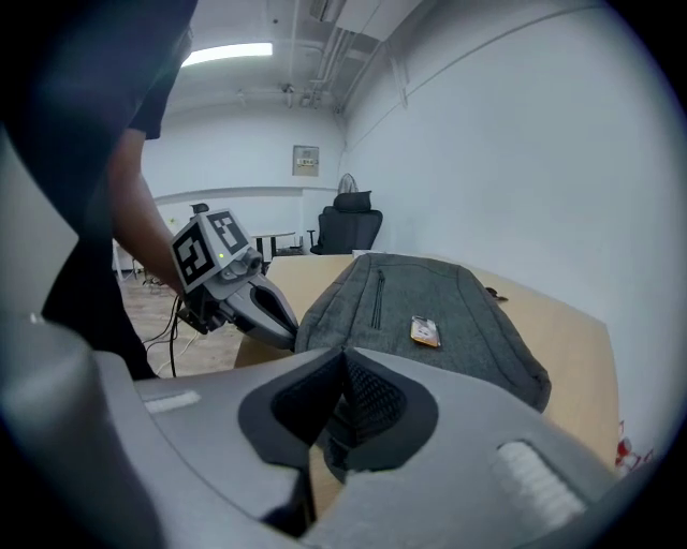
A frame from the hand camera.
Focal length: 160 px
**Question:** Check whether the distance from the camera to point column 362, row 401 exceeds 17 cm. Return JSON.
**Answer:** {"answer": false}

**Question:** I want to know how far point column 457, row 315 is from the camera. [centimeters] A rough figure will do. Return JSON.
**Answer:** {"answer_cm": 24}

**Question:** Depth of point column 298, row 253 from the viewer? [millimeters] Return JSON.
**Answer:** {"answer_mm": 2659}

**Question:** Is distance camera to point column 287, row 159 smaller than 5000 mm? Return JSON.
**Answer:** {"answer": true}

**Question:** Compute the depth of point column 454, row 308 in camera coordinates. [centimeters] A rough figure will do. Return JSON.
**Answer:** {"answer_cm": 26}

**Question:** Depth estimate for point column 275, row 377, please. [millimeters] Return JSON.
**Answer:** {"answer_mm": 62}

